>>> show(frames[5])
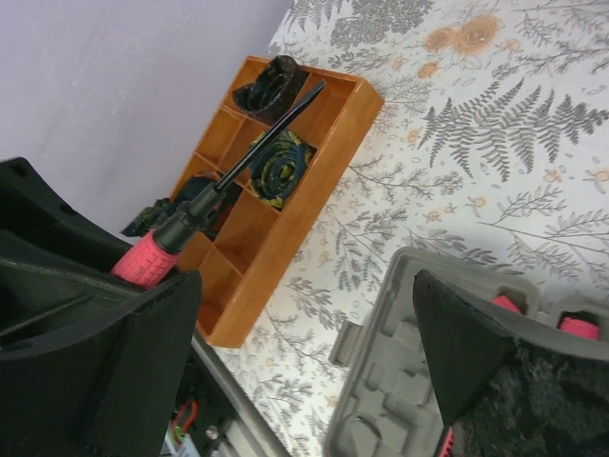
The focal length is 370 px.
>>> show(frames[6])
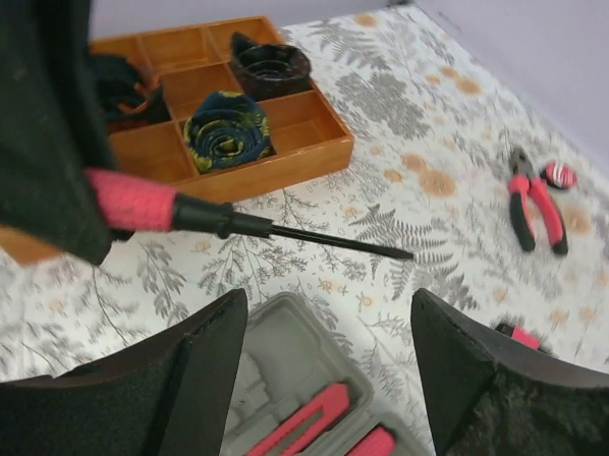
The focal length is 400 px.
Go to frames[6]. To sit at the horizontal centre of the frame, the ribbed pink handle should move right.
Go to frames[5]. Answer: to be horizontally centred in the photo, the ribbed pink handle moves right.
